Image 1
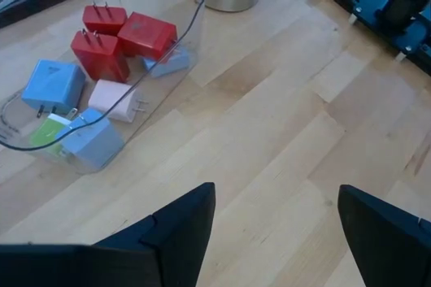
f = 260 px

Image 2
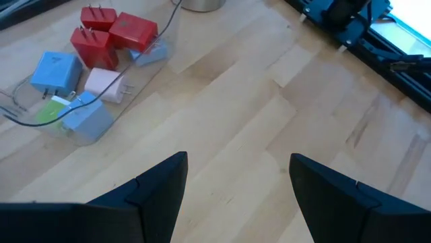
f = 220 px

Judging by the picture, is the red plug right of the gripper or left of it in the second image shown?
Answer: Left.
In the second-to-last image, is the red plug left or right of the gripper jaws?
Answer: Left.
